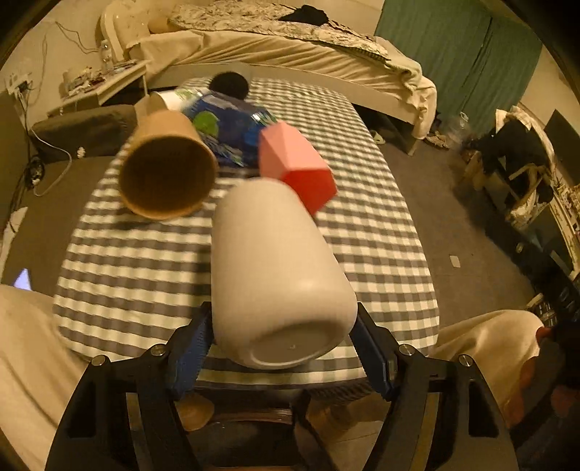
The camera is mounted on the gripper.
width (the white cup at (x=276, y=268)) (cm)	6.1
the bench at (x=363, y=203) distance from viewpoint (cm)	24.4
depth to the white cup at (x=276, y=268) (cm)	8.7
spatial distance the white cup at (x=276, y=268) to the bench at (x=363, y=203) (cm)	19.4
